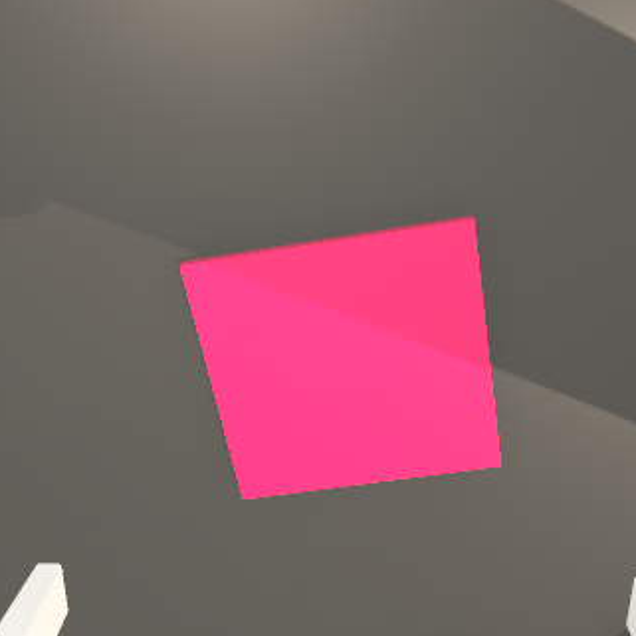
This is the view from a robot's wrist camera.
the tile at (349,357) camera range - 21.4 centimetres
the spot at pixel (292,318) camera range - 20.9 centimetres
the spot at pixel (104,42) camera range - 18.1 centimetres
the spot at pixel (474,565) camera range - 25.1 centimetres
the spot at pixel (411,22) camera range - 17.7 centimetres
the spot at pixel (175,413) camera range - 22.8 centimetres
